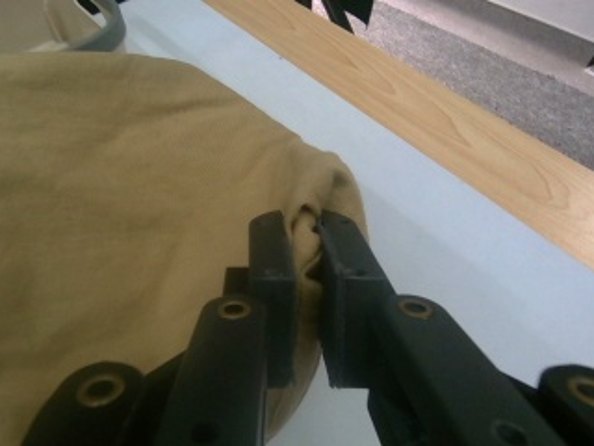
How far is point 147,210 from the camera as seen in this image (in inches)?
6.68

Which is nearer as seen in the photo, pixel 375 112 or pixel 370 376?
pixel 370 376

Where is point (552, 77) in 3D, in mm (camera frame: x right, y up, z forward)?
(840, 482, 1400)

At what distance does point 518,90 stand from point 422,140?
4.066 feet

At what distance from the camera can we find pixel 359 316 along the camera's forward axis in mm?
76

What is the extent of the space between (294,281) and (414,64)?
1518mm

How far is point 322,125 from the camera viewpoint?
328 millimetres

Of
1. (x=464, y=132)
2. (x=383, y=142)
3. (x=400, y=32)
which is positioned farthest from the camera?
(x=400, y=32)

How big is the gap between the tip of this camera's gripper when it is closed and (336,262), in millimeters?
33

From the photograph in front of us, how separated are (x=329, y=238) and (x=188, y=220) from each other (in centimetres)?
9.9

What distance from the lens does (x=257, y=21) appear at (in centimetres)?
45.0

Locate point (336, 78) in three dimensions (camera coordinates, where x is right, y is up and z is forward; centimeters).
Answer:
(3.8, 13.9, 39.3)

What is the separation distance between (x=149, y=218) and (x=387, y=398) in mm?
130

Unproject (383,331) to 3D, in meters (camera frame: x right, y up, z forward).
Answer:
(0.014, -0.018, 0.069)

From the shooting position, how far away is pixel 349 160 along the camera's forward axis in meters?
0.306

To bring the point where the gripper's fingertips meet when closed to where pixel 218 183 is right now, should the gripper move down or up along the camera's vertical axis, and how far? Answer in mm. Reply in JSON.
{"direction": "up", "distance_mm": 25}

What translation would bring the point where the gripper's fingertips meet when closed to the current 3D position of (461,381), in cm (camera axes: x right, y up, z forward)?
(2.2, -1.4, -5.8)

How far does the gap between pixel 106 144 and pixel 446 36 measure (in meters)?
1.622

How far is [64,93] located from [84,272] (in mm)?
87

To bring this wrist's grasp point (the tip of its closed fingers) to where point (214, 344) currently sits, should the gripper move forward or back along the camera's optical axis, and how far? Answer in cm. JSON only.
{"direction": "back", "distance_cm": 5.2}

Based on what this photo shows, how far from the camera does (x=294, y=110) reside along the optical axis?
339 mm

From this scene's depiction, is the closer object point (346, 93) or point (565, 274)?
point (565, 274)

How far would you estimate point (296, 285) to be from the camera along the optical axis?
0.077 m

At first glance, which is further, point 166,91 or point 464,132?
point 464,132

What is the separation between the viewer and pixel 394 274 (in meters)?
0.254

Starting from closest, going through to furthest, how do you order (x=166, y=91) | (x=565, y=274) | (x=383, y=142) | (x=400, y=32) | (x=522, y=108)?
(x=166, y=91) < (x=565, y=274) < (x=383, y=142) < (x=522, y=108) < (x=400, y=32)

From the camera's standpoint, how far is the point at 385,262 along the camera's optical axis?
25.8 centimetres
